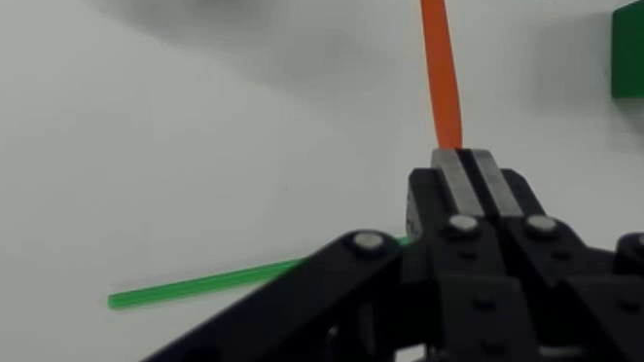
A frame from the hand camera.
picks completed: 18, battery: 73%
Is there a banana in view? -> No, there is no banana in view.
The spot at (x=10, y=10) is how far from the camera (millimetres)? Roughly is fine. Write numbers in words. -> Three hundred eighty-six millimetres.
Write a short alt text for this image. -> A black robot gripper above a pale surface with a thin green stick, an orange strip and part of a green object.
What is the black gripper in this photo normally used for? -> It is used for grasping and moving objects.
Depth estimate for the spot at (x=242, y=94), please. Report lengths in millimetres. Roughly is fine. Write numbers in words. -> Three hundred eighty-three millimetres.
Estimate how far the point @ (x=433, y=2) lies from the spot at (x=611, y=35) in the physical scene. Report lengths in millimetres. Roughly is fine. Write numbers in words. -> One hundred two millimetres.
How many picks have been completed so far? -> 18 picks
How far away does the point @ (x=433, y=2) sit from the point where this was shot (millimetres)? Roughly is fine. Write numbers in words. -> Three hundred seventy millimetres.
